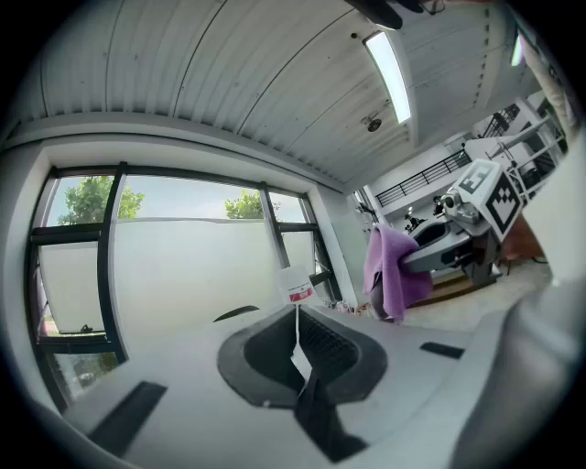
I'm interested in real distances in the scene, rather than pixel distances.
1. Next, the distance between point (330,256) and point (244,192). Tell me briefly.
Point (330,256) and point (244,192) sit about 1.65 m from each other.
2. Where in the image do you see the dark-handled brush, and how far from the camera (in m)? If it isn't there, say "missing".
missing
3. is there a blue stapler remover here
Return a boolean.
False
